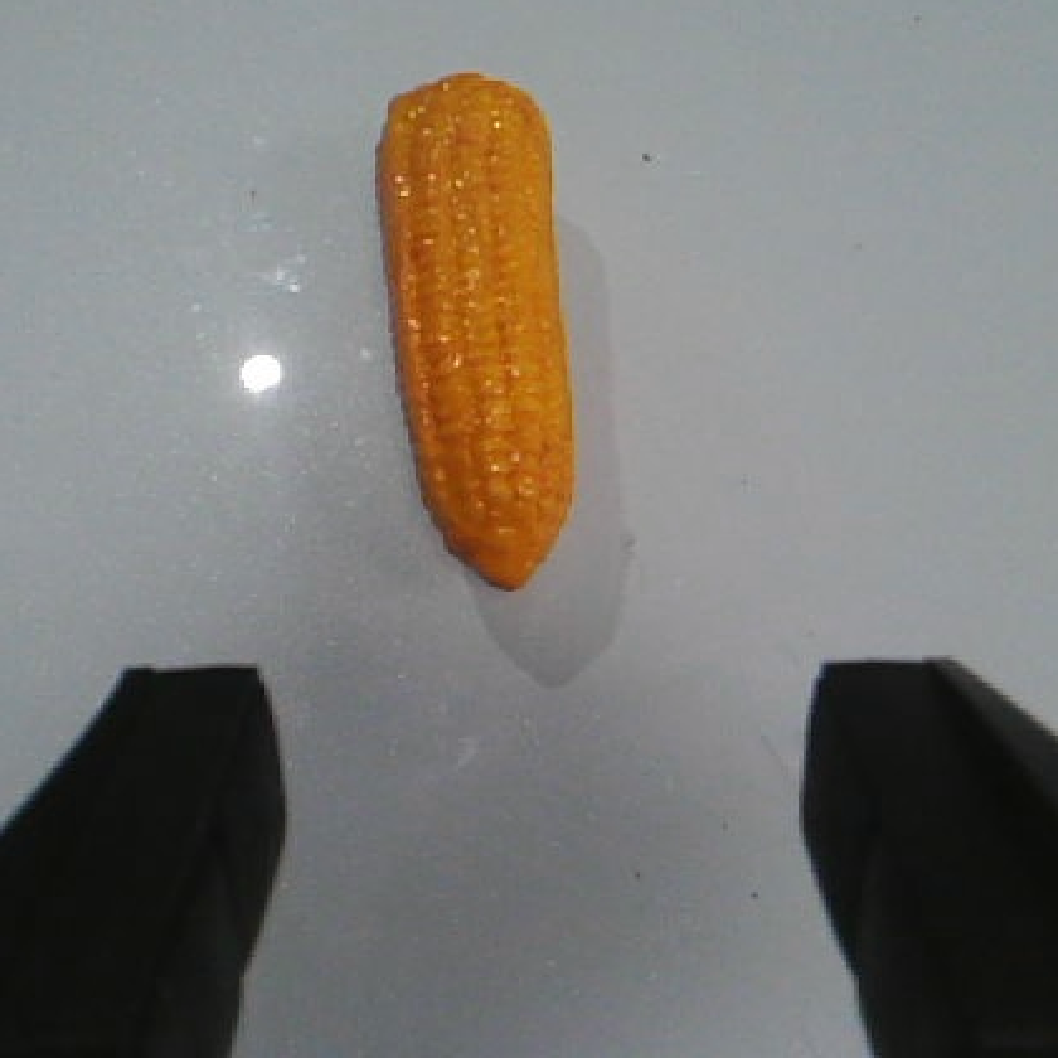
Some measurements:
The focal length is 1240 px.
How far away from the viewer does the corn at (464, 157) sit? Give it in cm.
30.1cm, roughly.

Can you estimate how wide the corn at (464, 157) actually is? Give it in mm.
I'd estimate 39mm.

